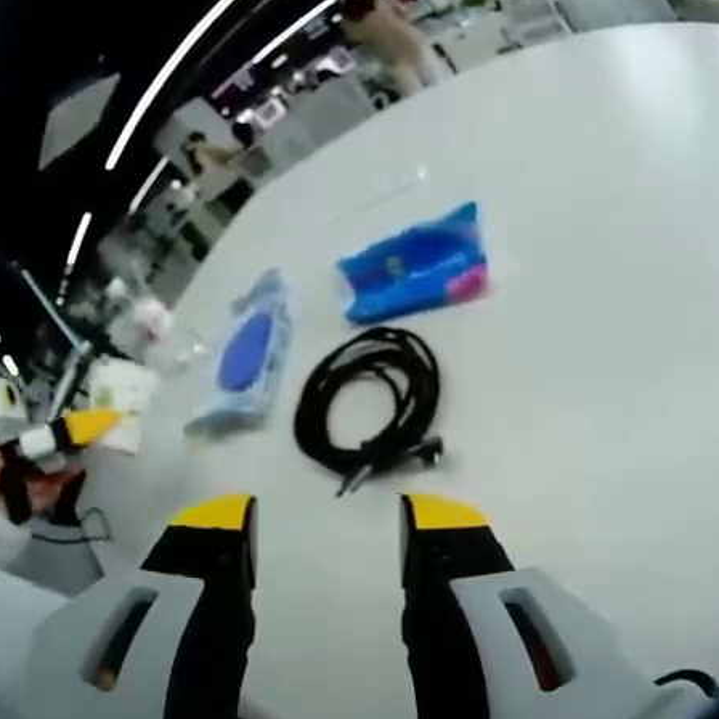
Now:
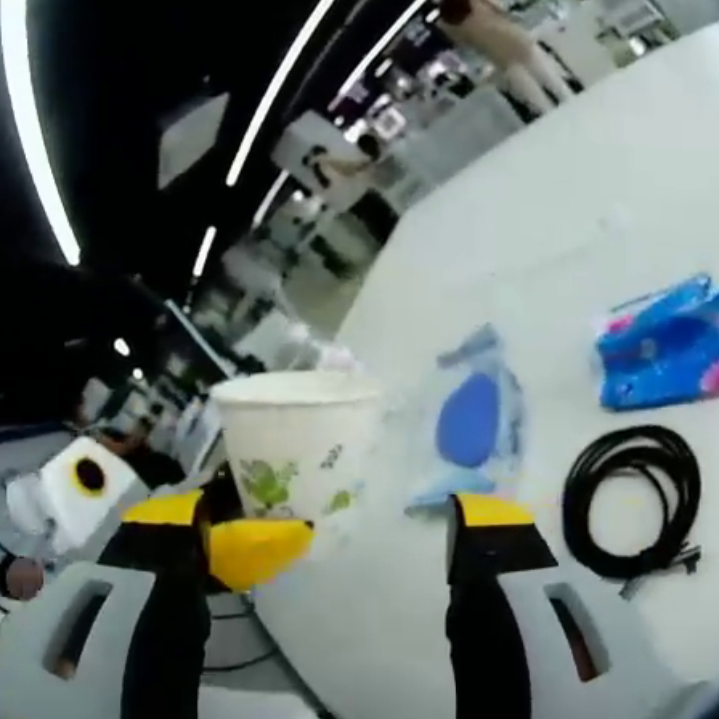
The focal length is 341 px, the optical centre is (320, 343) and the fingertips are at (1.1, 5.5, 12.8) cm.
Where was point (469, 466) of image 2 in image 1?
[238, 390]
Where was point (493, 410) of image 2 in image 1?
[264, 341]
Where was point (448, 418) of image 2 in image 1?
[230, 353]
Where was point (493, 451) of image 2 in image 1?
[257, 375]
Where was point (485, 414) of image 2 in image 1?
[258, 346]
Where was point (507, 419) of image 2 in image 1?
[272, 347]
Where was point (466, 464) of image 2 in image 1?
[236, 389]
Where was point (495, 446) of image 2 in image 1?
[259, 371]
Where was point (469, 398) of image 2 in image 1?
[248, 334]
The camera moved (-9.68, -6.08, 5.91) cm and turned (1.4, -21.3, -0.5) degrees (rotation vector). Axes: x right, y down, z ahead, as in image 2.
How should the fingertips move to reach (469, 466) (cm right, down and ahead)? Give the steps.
In image 1: (238, 390)
Lens distortion: too large to triangulate
Estimated depth ≈ 28.7 cm
Right of the camera ≈ 14.1 cm
Down from the camera ≈ 11.7 cm
Offset = (right, down, depth) − fingertips = (14.1, 11.7, 28.7) − (1.1, 5.5, 12.8) = (13.0, 6.2, 15.9) cm
Between the fingers? no
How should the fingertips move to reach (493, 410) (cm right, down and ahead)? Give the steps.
In image 1: (264, 341)
Lens distortion: too large to triangulate
Estimated depth ≈ 30.3 cm
Right of the camera ≈ 17.2 cm
Down from the camera ≈ 6.6 cm
Offset = (right, down, depth) − fingertips = (17.2, 6.6, 30.3) − (1.1, 5.5, 12.8) = (16.1, 1.1, 17.5) cm
Between the fingers? no
